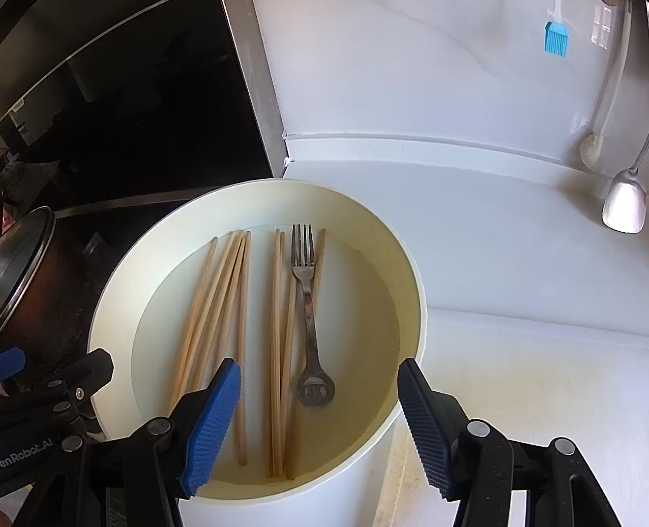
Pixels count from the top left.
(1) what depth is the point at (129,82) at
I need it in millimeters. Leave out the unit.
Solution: 293
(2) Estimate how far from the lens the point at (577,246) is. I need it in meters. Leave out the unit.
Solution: 0.307
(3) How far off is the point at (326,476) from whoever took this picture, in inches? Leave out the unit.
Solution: 5.6
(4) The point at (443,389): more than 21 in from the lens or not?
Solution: no
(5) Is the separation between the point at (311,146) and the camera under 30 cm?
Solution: no
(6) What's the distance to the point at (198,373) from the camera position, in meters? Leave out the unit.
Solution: 0.241
